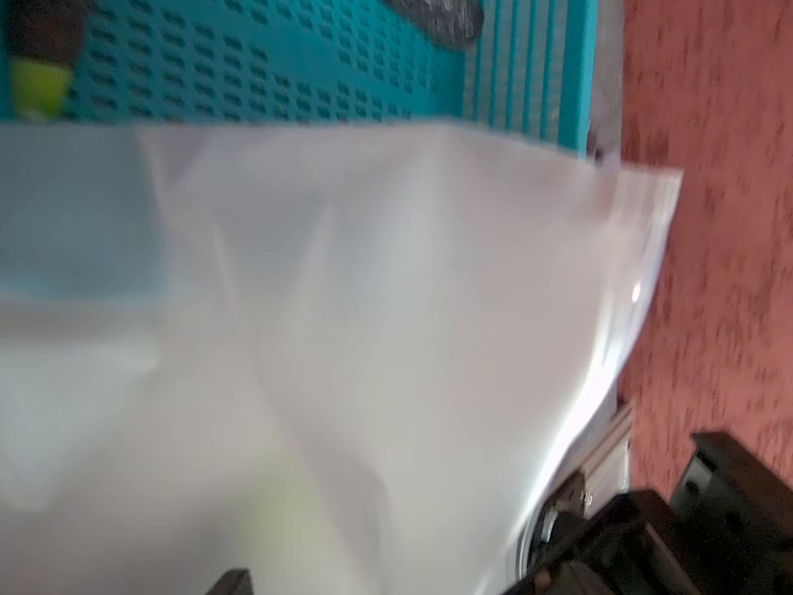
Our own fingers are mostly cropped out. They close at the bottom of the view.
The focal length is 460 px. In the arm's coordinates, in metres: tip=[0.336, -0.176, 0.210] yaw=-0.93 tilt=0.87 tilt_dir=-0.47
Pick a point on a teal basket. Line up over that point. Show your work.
Teal basket: pixel (239, 27)
Going straight down, the gripper lands at: (119, 403)
Error right in the picture ≈ 0.068 m
Error up in the picture ≈ 0.184 m
Picture right, in the arm's axes = (cos(yaw), sin(yaw)) = (cos(-0.93), sin(-0.93)) = (0.598, -0.802)
Picture up, in the arm's axes = (-sin(yaw), cos(yaw)) = (0.802, 0.598)
Move = error right × picture right + error up × picture up = 0.068 × (0.598, -0.802) + 0.184 × (0.802, 0.598) = (0.188, 0.055) m
Target = tip + move = (0.336, -0.176) + (0.188, 0.055) = (0.524, -0.121) m
Length of the move = √(0.188² + 0.055²) = 0.196 m
Lined up before the move (within 0.02 m)? 0.196 ≥ 0.02, so no
